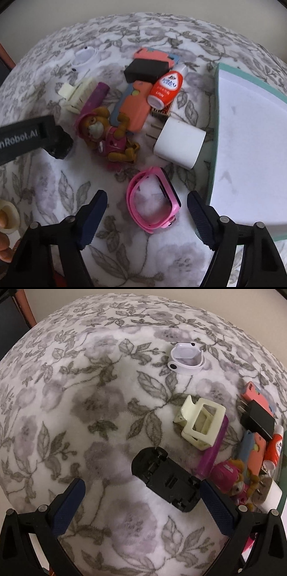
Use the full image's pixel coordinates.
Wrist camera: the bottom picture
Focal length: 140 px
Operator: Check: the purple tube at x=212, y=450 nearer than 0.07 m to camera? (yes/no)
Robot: No.
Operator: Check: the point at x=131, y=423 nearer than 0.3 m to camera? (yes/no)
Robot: Yes.
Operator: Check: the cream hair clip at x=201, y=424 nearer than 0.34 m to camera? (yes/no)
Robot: Yes.
